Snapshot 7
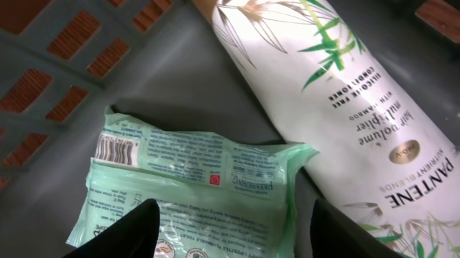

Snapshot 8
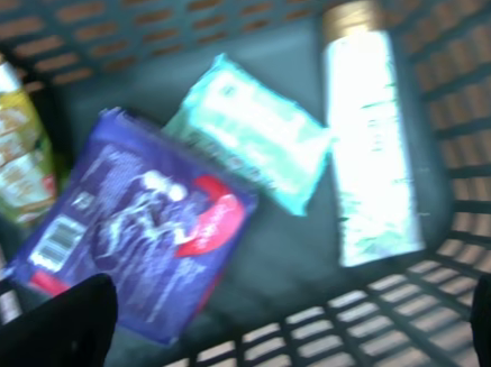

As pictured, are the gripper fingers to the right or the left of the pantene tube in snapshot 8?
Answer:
left
